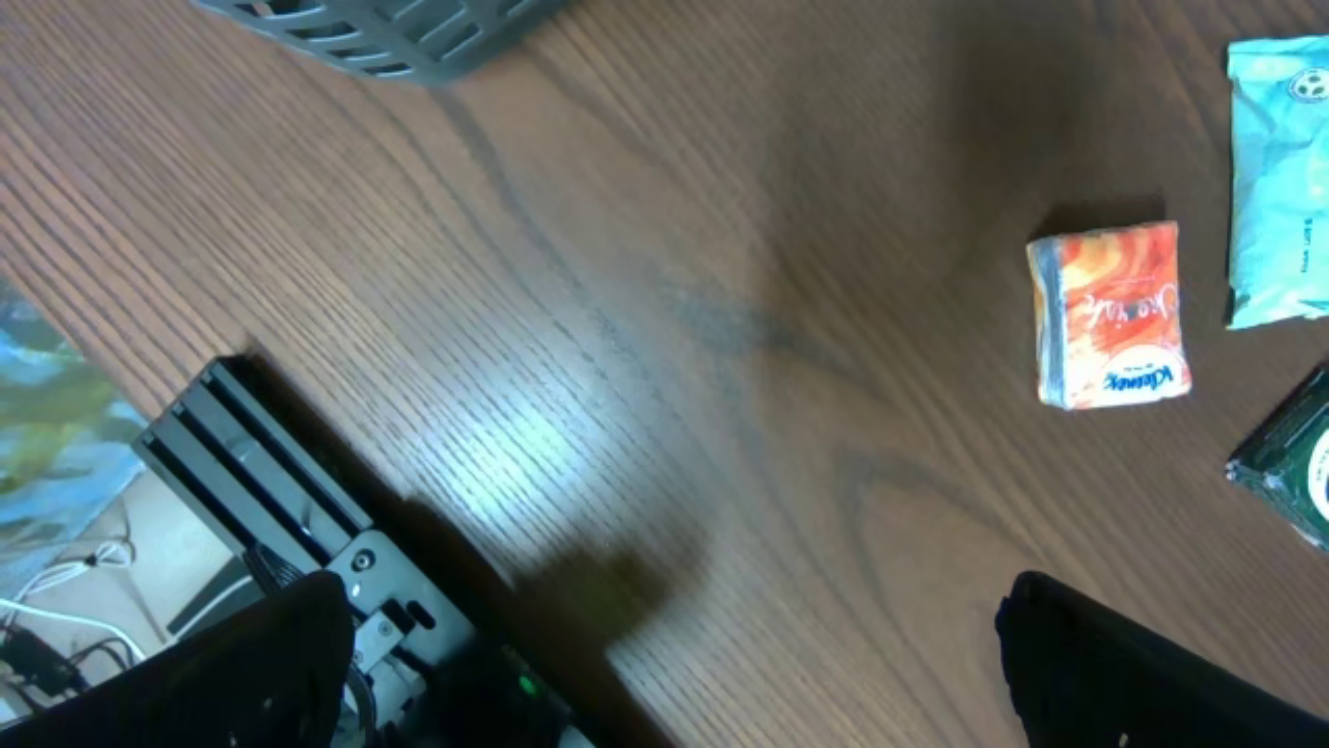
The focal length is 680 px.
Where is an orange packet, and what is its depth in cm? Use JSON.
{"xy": [1105, 271], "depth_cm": 26.9}
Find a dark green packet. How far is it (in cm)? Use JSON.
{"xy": [1280, 458], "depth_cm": 28.7}
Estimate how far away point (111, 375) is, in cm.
32.8
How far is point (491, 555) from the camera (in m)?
0.33
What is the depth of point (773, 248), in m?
0.31
